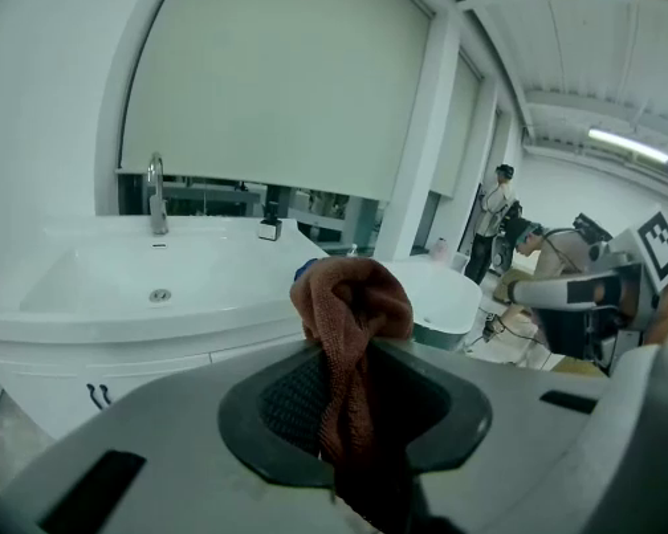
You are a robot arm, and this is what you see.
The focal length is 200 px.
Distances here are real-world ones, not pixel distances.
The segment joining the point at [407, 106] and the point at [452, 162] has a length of 93.5 cm.
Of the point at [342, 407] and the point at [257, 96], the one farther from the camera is the point at [257, 96].
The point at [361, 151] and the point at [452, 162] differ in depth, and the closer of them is the point at [361, 151].
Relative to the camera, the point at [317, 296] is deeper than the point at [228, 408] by 4.8 cm.
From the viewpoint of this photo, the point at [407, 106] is 108.1 cm away.
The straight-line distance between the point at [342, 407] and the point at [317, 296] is 6.9 cm.
